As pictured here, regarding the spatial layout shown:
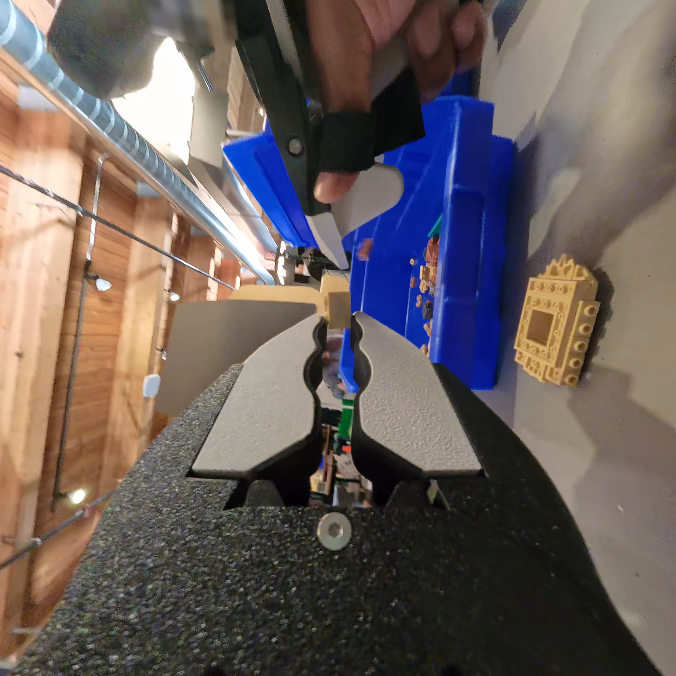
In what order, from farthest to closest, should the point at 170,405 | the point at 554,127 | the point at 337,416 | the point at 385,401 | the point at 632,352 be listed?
1. the point at 337,416
2. the point at 170,405
3. the point at 554,127
4. the point at 632,352
5. the point at 385,401

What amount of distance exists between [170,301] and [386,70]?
15.974ft

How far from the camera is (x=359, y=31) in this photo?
11.6 cm

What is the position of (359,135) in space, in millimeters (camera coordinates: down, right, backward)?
(-95, 10, -132)

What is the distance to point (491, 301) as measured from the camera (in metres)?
0.198

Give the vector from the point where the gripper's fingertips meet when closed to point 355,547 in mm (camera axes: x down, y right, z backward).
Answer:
(45, 4, 96)

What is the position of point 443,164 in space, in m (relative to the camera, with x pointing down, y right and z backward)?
(-0.151, 0.092, -0.248)

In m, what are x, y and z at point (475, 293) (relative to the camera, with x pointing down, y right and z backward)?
(-0.029, 0.088, -0.182)

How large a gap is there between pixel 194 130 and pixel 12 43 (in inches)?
67.67

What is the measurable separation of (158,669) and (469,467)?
61 millimetres

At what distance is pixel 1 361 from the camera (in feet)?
6.786

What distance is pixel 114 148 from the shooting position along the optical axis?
2140 mm

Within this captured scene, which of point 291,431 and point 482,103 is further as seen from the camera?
point 482,103

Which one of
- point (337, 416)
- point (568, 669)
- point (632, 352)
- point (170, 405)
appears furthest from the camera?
point (337, 416)

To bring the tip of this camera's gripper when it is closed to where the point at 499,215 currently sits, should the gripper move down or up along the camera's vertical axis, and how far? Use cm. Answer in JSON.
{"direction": "up", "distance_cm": 7.7}

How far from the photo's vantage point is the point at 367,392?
8.3 cm

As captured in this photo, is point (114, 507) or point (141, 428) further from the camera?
point (141, 428)

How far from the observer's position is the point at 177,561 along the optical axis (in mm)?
46

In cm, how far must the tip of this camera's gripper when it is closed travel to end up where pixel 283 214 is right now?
35.2

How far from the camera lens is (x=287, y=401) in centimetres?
8.1

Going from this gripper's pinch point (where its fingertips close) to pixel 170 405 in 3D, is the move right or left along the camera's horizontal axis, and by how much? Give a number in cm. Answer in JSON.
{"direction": "left", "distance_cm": 40.4}

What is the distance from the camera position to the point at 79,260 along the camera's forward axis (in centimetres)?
273.2

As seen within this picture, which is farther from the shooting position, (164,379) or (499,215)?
(164,379)

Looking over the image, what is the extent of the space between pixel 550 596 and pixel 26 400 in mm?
3097

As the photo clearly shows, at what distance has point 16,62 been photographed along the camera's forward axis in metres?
1.461

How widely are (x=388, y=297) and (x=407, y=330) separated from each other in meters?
0.064

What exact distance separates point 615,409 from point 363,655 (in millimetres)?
135
